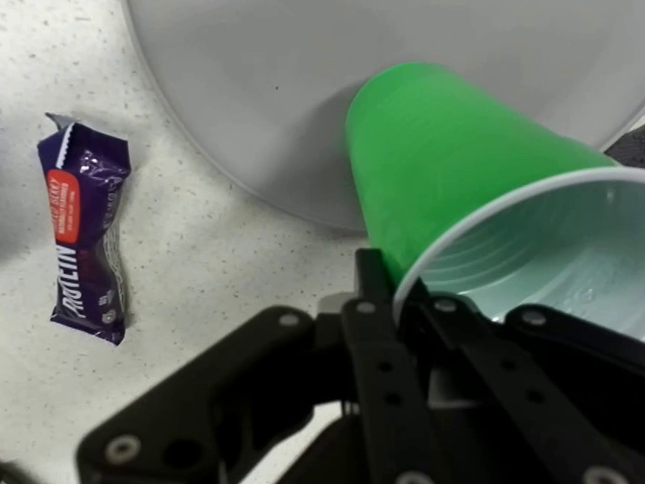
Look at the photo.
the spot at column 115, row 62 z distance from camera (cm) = 24.4
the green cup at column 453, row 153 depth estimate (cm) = 15.2
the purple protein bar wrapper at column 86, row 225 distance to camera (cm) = 25.3
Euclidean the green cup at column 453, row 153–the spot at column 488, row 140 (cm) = 1.0
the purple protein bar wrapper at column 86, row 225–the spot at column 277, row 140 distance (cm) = 10.4
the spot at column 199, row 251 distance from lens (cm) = 31.1
